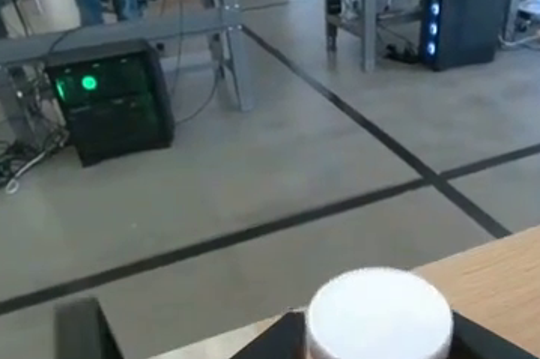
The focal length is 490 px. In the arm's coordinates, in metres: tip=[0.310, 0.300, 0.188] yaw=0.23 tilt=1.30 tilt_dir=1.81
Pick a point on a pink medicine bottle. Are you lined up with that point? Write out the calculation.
Pink medicine bottle: at (379, 311)
Spot straight below the gripper: (367, 333)
Gap right in the image: about 0.001 m
Gap up in the image: about -0.014 m (as if seen from straight overhead; perspective puts the point's pixel above the landing spot)
Image right, in the arm's axes = (cos(yaw), sin(yaw)) = (cos(0.23), sin(0.23)) = (0.974, 0.228)
Image up, in the arm's axes = (-sin(yaw), cos(yaw)) = (-0.228, 0.974)
Move = gap right * image right + gap up * image up = 0.001 * (0.974, 0.228) + (-0.014) * (-0.228, 0.974) = (0.004, -0.013) m
New position = tip + move = (0.310, 0.300) + (0.004, -0.013) = (0.314, 0.287) m
Distance to move = sqrt(0.004^2 + (-0.013)^2) = 0.014 m
Lined up (within 0.02 m)? 0.014 < 0.02, so yes
